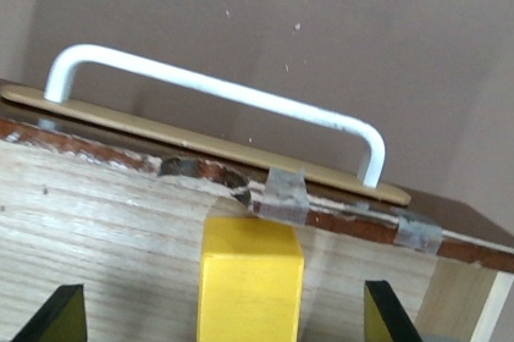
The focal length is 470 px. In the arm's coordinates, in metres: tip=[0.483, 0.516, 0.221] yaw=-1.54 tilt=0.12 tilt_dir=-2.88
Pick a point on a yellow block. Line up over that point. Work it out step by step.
Yellow block: at (252, 263)
Spot straight below the gripper: (233, 128)
Offset right in the image ≈ 0.010 m
Offset up in the image ≈ -0.021 m
Image right, in the arm's axes = (cos(yaw), sin(yaw)) = (cos(-1.54), sin(-1.54)) = (0.031, -1.000)
Image up, in the arm's axes = (-sin(yaw), cos(yaw)) = (1.000, 0.031)
Move = offset right × image right + offset up × image up = 0.010 × (0.031, -1.000) + (-0.021) × (1.000, 0.031) = (-0.021, -0.011) m
Goal = tip + move = (0.483, 0.516) + (-0.021, -0.011) = (0.462, 0.505) m
Length of the move = √((-0.021)² + (-0.011)²) = 0.024 m
Lined up to begin with (within 0.02 m)? 0.024 ≥ 0.02, so no
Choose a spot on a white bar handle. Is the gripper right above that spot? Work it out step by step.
White bar handle: at (73, 56)
Spot straight below the gripper: (233, 128)
Offset right in the image ≈ -0.070 m
Offset up in the image ≈ 0.074 m
Image right, in the arm's axes = (cos(yaw), sin(yaw)) = (cos(-1.54), sin(-1.54)) = (0.031, -1.000)
Image up, in the arm's axes = (-sin(yaw), cos(yaw)) = (1.000, 0.031)
Move = offset right × image right + offset up × image up = -0.070 × (0.031, -1.000) + 0.074 × (1.000, 0.031) = (0.072, 0.072) m
Goal = tip + move = (0.483, 0.516) + (0.072, 0.072) = (0.555, 0.588) m
Length of the move = √(0.072² + 0.072²) = 0.102 m
Lined up (within 0.02 m)? 0.102 ≥ 0.02, so no
